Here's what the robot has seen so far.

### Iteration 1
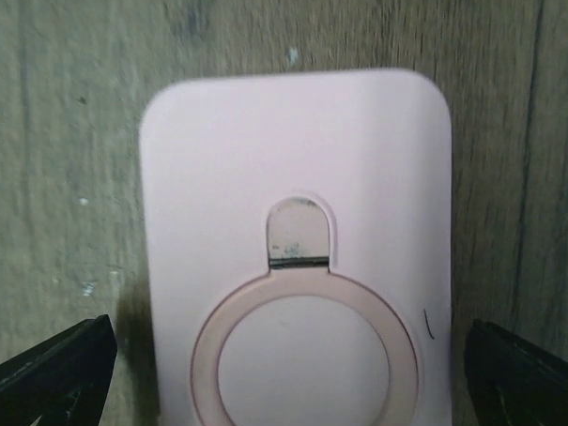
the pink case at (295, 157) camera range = 0.087 m.

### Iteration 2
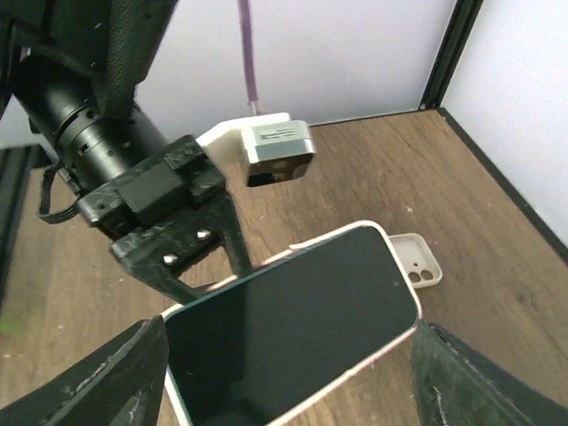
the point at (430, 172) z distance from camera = 0.586 m.
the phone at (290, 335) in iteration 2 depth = 0.195 m.
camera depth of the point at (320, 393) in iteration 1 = 0.092 m.
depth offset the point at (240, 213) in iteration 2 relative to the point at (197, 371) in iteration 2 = 0.351 m.
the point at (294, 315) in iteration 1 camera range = 0.090 m.
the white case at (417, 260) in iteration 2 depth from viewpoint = 0.480 m.
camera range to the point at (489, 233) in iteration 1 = 0.099 m.
